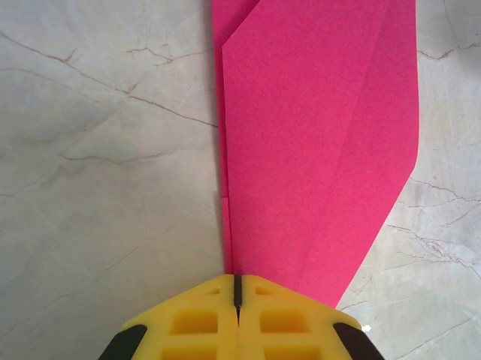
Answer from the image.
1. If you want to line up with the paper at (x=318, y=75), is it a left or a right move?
right
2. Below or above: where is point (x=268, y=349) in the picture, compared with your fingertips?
below
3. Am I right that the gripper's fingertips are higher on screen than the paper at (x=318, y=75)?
no
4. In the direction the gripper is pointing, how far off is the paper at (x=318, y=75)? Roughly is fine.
34mm
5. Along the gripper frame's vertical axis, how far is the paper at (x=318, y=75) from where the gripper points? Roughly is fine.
up 61mm
